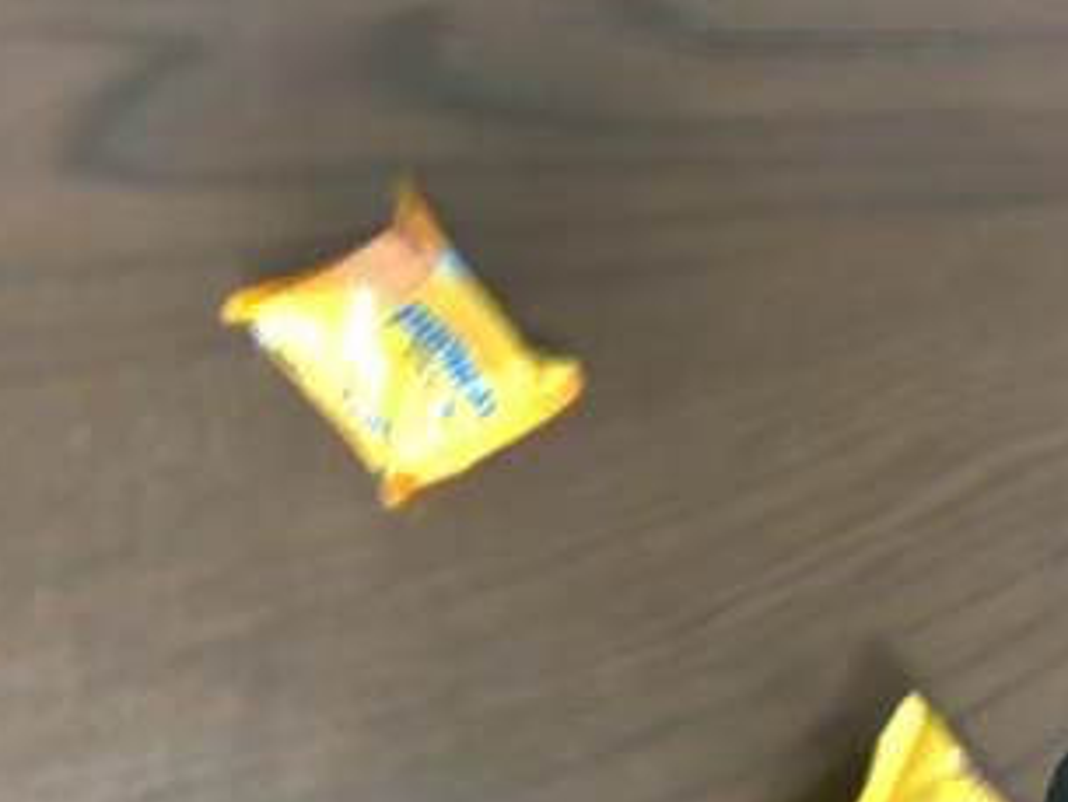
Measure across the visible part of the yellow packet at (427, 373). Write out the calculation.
True size: about 6.5 cm
Edge pixels: (331, 264), (496, 450)
Size in the image = sqrt((496 - 331)^2 + (450 - 264)^2) = 249 px
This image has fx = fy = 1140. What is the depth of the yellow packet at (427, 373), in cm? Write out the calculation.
Distance = focal length * true size / size in the image = 1140 * 6.5 / 249 = 29.8 cm
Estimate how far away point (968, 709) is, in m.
0.31
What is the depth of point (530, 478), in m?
0.31
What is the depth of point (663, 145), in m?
0.34
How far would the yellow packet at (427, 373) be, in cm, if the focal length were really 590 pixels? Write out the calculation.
Distance = focal length * true size / size in the image = 590 * 6.5 / 249 = 15.4 cm
